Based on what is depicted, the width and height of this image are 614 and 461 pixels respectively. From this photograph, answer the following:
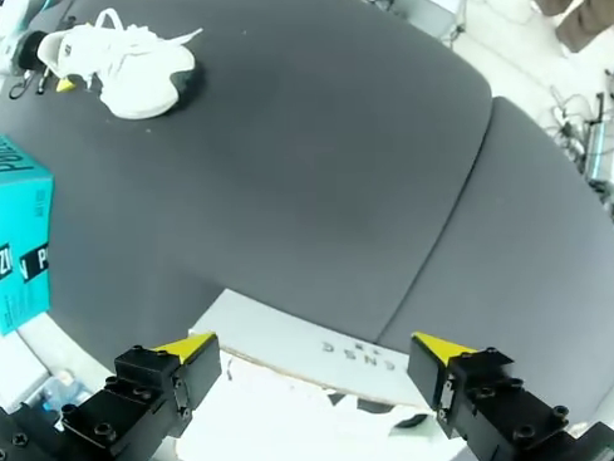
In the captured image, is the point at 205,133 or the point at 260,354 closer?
the point at 260,354

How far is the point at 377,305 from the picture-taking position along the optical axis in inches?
11.74

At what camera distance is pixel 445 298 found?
0.960 feet

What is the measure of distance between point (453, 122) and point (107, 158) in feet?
1.482

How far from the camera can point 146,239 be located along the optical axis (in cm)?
30.0

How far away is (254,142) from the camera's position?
274 mm

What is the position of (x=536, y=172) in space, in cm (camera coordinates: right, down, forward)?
(31.5, -8.4, 25.8)

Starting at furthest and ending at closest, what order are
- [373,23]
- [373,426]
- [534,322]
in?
[534,322]
[373,23]
[373,426]

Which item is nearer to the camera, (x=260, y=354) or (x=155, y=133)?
(x=260, y=354)

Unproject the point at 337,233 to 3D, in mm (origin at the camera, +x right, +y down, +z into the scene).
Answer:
(33, 3, 286)

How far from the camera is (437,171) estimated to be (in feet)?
0.881

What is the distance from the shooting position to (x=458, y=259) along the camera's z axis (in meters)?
0.284

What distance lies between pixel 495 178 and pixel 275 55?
0.301 metres

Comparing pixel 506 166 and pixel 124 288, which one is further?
pixel 124 288

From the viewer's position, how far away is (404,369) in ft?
0.883

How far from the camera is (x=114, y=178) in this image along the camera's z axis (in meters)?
0.289

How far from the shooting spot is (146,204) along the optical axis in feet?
0.960

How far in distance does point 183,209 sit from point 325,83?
216mm

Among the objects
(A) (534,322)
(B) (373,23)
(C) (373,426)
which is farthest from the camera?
(A) (534,322)

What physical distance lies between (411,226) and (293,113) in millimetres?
180

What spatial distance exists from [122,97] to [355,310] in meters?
0.375

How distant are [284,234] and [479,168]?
0.802 ft

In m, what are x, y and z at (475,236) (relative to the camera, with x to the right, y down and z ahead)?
(0.205, 0.006, 0.278)
